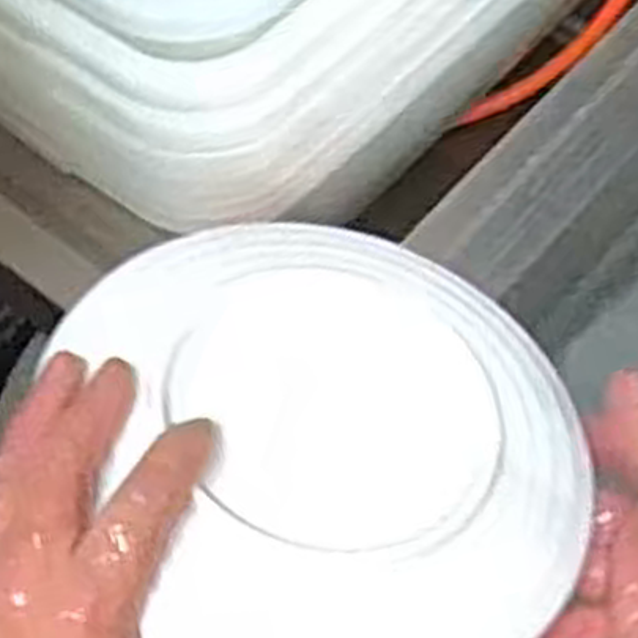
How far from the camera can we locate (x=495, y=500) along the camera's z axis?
0.437 metres

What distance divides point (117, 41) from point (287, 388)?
0.293 metres

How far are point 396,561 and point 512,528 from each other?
0.141 ft

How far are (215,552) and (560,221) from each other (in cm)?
39.8

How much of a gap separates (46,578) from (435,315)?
174mm

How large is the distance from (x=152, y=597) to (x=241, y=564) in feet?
0.107

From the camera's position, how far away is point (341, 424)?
0.437 metres

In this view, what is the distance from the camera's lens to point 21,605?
37.0 centimetres

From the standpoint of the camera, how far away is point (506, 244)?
0.720m

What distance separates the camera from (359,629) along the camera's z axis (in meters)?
0.417

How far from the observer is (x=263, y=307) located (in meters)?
0.452

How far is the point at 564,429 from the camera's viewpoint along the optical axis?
0.462 m

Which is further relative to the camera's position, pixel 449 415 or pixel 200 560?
pixel 449 415

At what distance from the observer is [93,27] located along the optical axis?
2.144 feet

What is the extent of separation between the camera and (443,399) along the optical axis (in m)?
0.450

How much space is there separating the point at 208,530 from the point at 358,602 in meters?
0.059

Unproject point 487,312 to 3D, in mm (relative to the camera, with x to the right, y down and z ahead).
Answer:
(63, -2, 484)

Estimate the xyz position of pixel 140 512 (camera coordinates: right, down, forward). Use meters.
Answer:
(-0.055, 0.059, 0.380)

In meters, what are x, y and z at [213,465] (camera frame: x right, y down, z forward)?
(-0.035, 0.049, 0.414)
